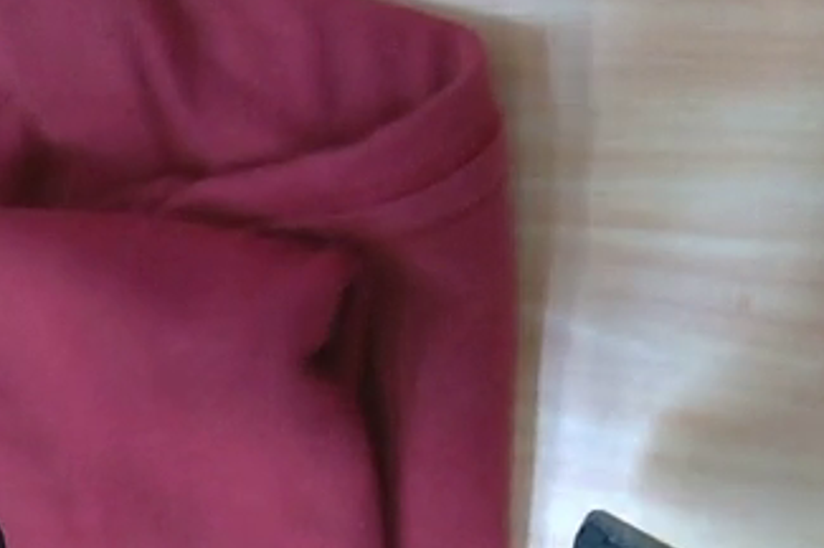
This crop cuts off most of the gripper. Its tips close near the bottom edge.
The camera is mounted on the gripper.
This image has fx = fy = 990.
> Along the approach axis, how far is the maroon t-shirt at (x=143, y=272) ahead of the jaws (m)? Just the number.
0.050
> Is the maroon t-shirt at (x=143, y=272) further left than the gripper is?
Yes.
